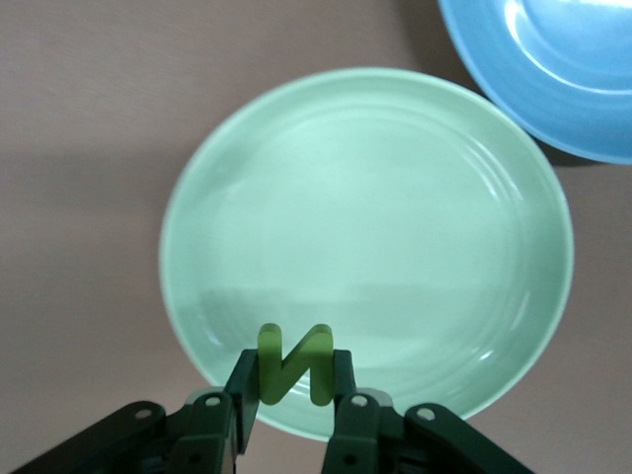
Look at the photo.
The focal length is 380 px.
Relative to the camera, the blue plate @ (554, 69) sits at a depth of 16.8 cm.
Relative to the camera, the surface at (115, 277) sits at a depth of 21.9 cm.
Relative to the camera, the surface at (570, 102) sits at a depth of 16.9 cm.
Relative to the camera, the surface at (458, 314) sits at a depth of 21.3 cm.
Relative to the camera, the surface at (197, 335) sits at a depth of 20.3 cm.
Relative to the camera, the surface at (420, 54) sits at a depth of 17.6 cm.
